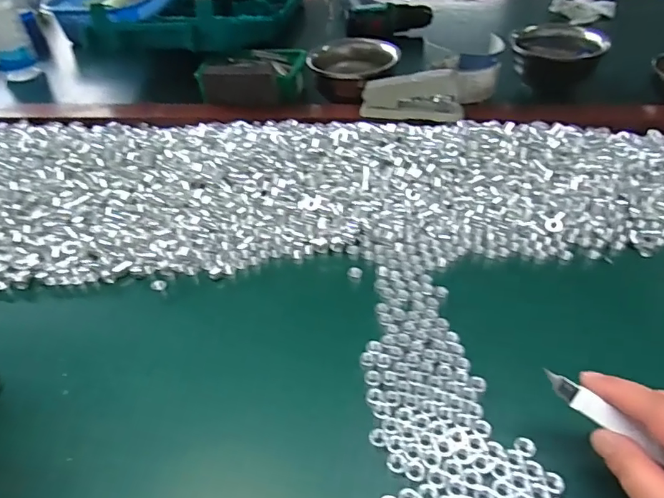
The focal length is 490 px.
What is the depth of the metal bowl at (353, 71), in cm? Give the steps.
Edge pixels: (305, 59), (400, 59)
Physical span: about 13.3 cm
Apparent span = 400 - 305 = 95 px
Distance = focal length * physical span / apparent span = 490 * 13.3 / 95 = 68.6 cm
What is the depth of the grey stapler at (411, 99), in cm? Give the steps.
Edge pixels: (359, 111), (464, 111)
Physical span: about 13.0 cm
Apparent span = 464 - 359 = 105 px
Distance = focal length * physical span / apparent span = 490 * 13.0 / 105 = 60.7 cm
